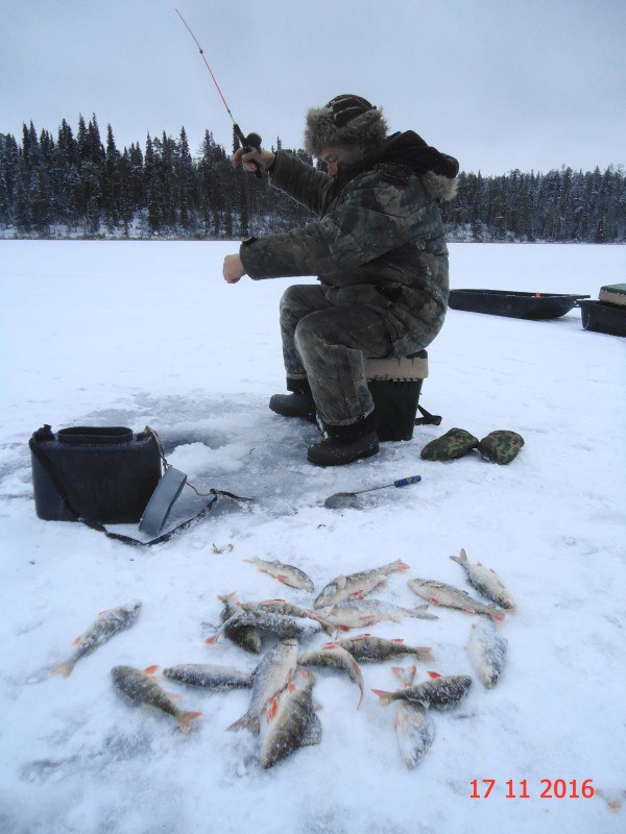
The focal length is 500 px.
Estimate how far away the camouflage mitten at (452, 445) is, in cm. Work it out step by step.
Edges: (422, 460), (469, 432)
Physical size ~ 34.6 cm
Size in the image = sqrt((469 - 422)**2 + (460 - 432)**2) = 55 px
Depth = focal length * physical size / size in the image = 500 * 34.6 / 55 = 314.5 cm
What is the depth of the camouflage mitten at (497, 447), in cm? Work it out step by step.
Edges: (477, 445), (524, 445)
Physical size ~ 29.6 cm
Size in the image = 524 - 477 = 47 px
Depth = focal length * physical size / size in the image = 500 * 29.6 / 47 = 314.9 cm
